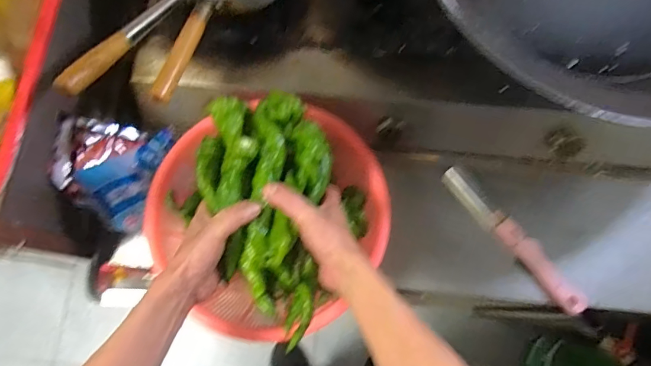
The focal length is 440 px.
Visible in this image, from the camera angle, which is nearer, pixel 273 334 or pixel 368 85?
pixel 273 334

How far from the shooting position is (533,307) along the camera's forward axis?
69.0cm

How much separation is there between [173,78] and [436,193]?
429 mm

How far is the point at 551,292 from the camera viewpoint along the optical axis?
658 millimetres

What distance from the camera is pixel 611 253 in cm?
69.2

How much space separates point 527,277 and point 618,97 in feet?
0.930

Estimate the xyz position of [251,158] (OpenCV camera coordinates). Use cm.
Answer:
(-8.4, -2.8, 49.6)

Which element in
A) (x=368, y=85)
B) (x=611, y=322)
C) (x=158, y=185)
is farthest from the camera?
(x=611, y=322)

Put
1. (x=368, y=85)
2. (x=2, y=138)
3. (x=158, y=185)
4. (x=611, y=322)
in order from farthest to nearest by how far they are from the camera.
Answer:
1. (x=611, y=322)
2. (x=368, y=85)
3. (x=158, y=185)
4. (x=2, y=138)

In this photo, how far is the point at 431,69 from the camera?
676 mm

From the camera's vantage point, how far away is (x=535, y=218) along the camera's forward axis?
2.239ft

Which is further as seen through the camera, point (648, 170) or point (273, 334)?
point (648, 170)

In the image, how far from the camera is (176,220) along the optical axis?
62.8 cm

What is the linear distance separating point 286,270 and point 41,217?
374mm

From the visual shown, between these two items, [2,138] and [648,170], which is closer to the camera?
[2,138]

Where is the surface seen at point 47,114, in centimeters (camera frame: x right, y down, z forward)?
(-37.5, -9.3, 58.7)

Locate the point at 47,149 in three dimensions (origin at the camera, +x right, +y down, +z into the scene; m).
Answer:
(-0.385, -0.047, 0.603)

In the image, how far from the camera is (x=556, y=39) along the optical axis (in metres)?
0.588

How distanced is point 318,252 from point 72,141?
42.2 centimetres

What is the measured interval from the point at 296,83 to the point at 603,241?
1.773 feet

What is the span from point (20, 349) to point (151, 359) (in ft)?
4.532

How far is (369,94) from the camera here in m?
0.689

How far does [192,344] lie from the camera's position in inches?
53.30
